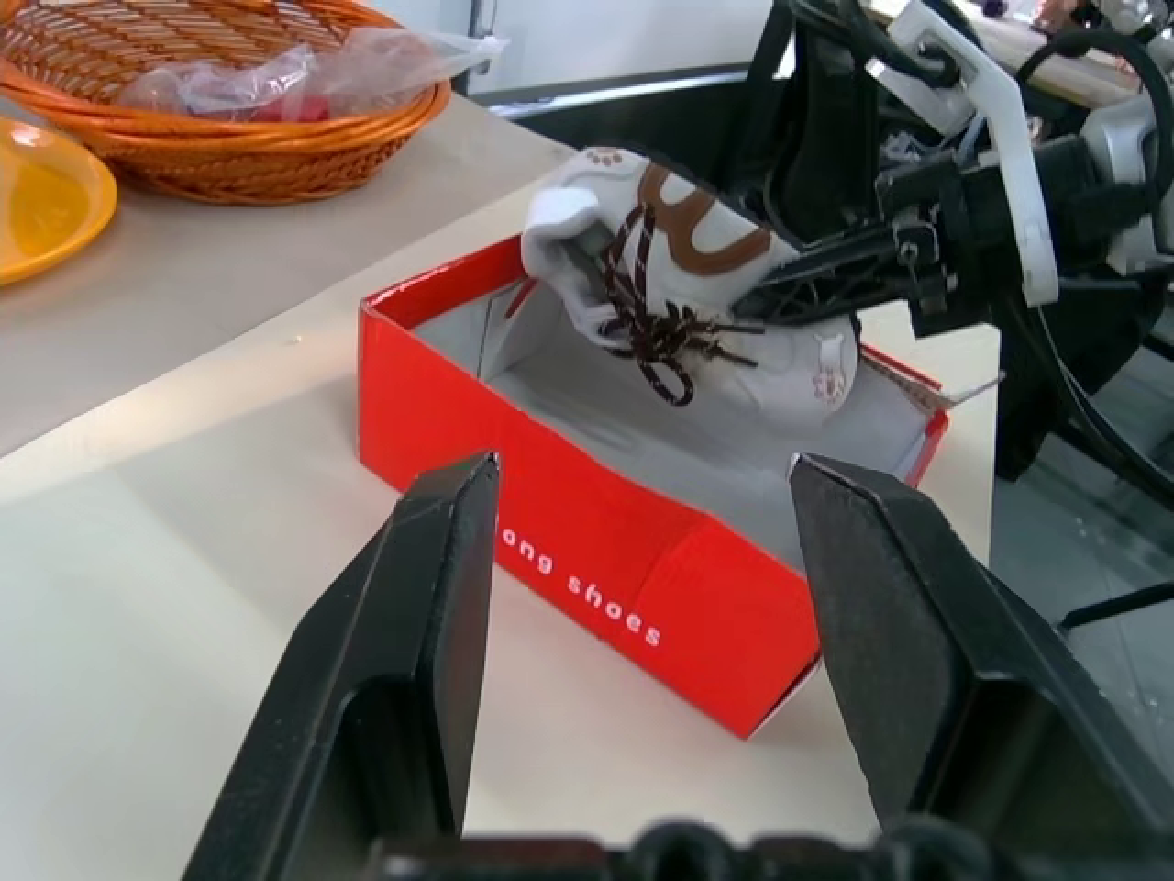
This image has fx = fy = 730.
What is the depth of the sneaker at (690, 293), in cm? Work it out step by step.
Physical size ≈ 14.6 cm
Edges: (548, 182), (837, 409)
Size in the image = √((837 − 548)² + (409 − 182)²) = 367 px
Depth = focal length × physical size ÷ size in the image = 730 × 14.6 ÷ 367 = 29.0 cm
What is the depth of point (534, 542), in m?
0.252
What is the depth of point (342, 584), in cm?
6.9
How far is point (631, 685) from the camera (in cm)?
24.2
